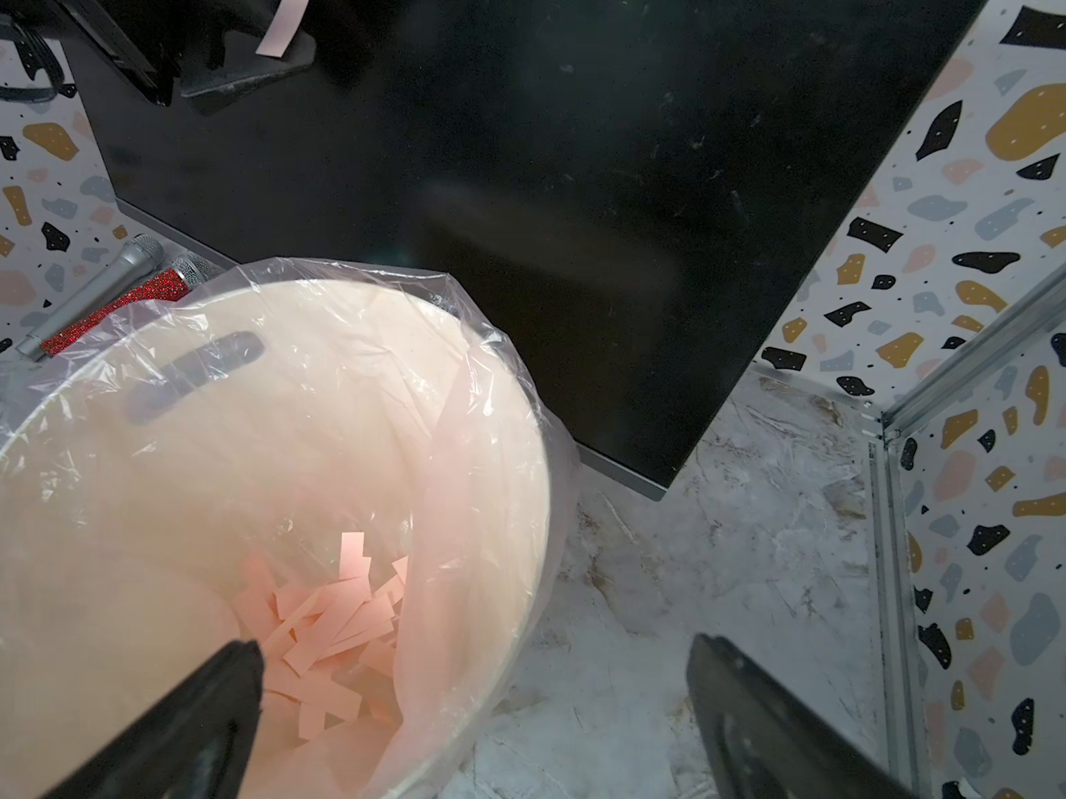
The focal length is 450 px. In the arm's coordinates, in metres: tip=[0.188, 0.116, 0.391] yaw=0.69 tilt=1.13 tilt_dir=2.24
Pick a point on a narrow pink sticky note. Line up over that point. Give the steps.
Narrow pink sticky note: pixel (252, 609)
Where the gripper would land: (474, 713)
Offset right in the picture ≈ -0.162 m
Offset up in the picture ≈ 0.075 m
Picture right, in the arm's axes = (cos(yaw), sin(yaw)) = (cos(0.69), sin(0.69)) = (0.771, 0.637)
Picture up, in the arm's axes = (-sin(yaw), cos(yaw)) = (-0.637, 0.771)
Move = offset right × picture right + offset up × picture up = -0.162 × (0.771, 0.637) + 0.075 × (-0.637, 0.771) = (-0.173, -0.045) m
Target = tip + move = (0.188, 0.116) + (-0.173, -0.045) = (0.015, 0.071) m
Length of the move = √((-0.173)² + (-0.045)²) = 0.179 m
Lined up already (within 0.02 m)? 0.179 ≥ 0.02, so no
